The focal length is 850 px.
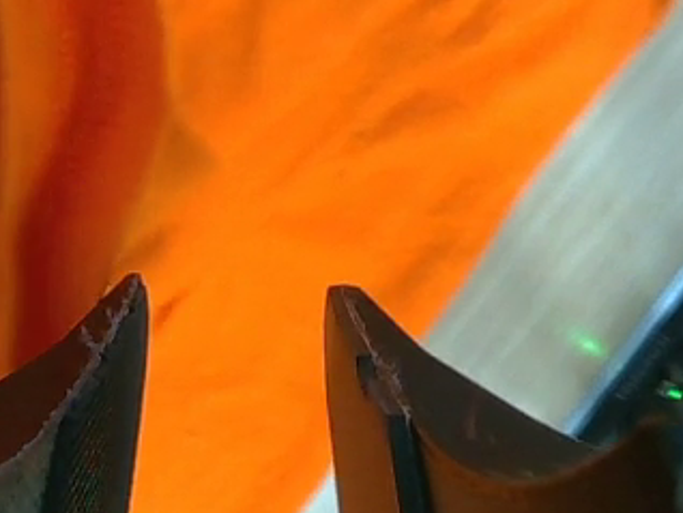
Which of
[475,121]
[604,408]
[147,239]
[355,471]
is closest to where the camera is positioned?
[355,471]

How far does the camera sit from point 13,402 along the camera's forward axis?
3.49 inches

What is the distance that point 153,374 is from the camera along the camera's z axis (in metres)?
0.197

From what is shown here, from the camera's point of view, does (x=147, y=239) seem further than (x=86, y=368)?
Yes

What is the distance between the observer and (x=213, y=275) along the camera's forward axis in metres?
0.195

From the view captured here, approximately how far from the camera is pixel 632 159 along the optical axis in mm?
306

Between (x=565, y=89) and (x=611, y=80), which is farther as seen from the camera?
(x=611, y=80)

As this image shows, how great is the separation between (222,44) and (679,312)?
0.277m

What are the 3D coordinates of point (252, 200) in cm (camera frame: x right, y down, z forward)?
(-2.1, -1.3, 19.2)

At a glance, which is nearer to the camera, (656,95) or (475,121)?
(475,121)

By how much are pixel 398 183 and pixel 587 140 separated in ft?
0.297

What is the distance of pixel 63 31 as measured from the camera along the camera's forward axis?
0.147 m

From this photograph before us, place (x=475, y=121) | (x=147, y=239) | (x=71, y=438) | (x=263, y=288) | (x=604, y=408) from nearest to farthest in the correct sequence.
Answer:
(x=71, y=438)
(x=147, y=239)
(x=263, y=288)
(x=475, y=121)
(x=604, y=408)

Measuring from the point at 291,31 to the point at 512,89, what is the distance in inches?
3.29

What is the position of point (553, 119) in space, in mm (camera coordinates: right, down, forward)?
(63, -41, 256)

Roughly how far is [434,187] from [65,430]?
165 mm

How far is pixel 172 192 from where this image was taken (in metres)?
0.170

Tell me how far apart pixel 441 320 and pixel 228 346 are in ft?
0.280

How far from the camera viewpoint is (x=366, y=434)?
3.82 inches

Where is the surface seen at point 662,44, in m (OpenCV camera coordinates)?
(0.107, -0.071, 0.287)

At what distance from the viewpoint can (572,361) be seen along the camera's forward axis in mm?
340

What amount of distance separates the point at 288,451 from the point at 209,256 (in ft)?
0.251

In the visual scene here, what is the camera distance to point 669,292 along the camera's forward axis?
0.370 meters
